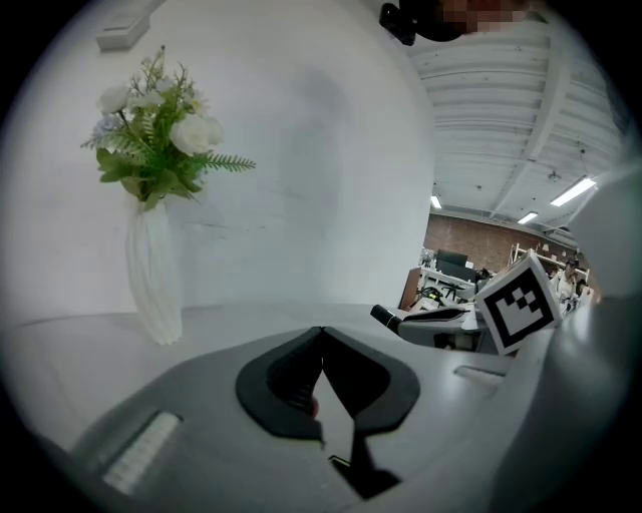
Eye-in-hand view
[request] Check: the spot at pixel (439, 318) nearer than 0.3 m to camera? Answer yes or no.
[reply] Yes
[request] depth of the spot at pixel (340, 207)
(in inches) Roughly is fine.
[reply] About 18 in
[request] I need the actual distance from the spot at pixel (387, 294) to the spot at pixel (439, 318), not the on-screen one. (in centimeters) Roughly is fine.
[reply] About 83 cm
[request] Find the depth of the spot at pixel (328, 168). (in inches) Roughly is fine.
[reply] About 16 in
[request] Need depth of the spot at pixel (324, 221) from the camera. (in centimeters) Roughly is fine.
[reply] About 44 cm
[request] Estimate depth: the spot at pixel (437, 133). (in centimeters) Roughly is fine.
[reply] About 143 cm
